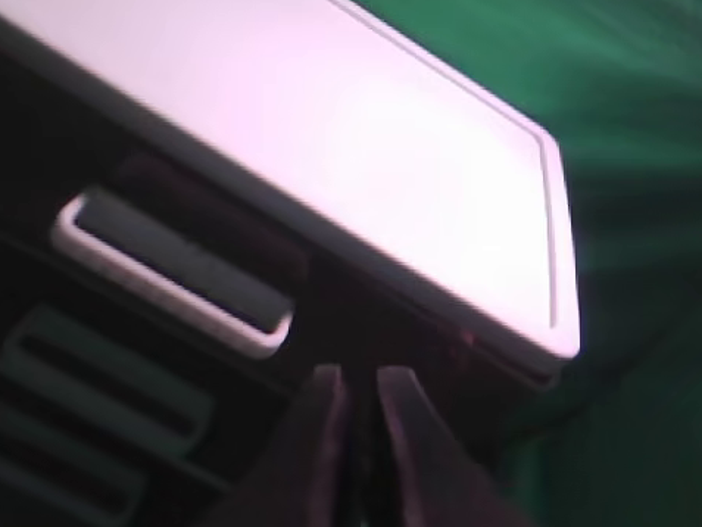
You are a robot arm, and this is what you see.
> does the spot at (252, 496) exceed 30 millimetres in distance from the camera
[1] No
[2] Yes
[2] Yes
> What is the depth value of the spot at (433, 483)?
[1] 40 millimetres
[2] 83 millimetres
[2] 83 millimetres
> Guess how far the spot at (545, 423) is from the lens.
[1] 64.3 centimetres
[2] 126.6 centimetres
[1] 64.3 centimetres
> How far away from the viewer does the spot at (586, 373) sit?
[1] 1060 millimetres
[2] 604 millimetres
[2] 604 millimetres
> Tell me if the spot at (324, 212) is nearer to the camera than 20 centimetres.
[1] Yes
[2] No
[2] No
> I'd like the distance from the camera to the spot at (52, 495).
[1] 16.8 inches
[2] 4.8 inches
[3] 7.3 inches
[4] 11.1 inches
[1] 16.8 inches
